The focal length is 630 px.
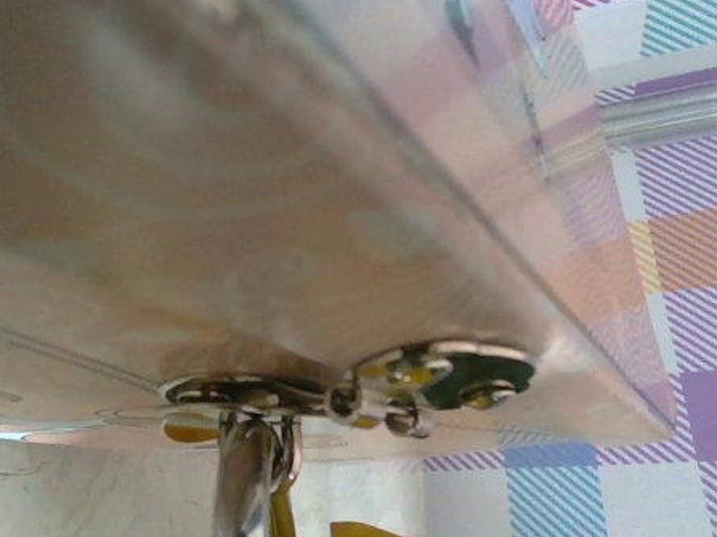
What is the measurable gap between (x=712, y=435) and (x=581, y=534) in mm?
157

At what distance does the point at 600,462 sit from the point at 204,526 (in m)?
0.53

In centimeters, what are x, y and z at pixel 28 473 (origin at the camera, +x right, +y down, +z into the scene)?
(-7.8, 4.8, 13.8)

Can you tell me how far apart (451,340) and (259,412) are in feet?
0.08

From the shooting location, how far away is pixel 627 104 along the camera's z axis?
75.9cm

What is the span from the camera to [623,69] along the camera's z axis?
2.349 feet

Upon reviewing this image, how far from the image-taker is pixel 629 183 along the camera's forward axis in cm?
75.4

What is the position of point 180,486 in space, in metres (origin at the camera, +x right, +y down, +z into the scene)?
(-0.059, 0.072, 0.199)

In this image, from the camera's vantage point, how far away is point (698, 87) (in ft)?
2.44

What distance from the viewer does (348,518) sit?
1.214ft

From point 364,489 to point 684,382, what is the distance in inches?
15.81

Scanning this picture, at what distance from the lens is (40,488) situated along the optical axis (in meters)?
0.14

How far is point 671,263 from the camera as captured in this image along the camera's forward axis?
2.313ft

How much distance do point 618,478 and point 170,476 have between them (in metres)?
0.55

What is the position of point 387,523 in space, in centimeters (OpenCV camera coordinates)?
(2.1, 18.7, 45.4)

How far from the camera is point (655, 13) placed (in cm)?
65.0

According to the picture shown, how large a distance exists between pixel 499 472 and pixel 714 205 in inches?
14.46

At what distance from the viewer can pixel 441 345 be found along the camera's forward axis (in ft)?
0.22
